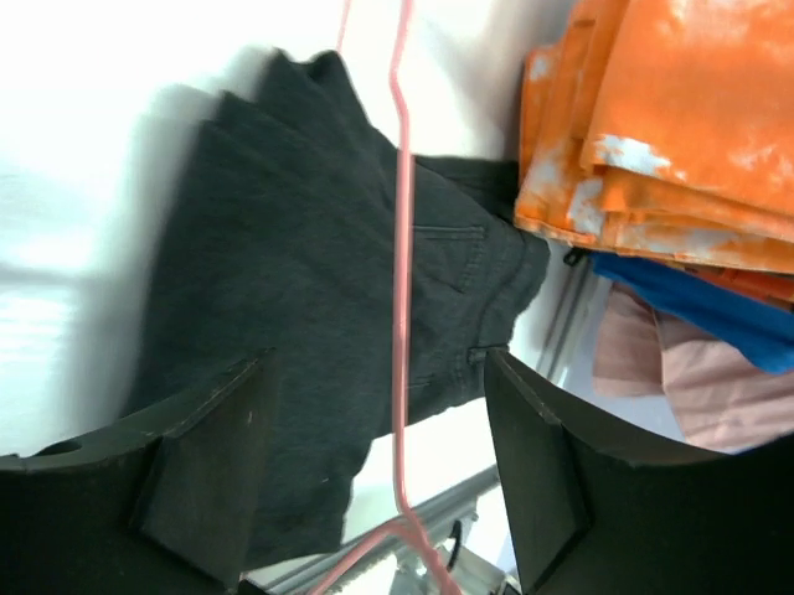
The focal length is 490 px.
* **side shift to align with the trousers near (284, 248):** left by 4.0 cm
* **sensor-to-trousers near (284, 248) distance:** 19.1 cm
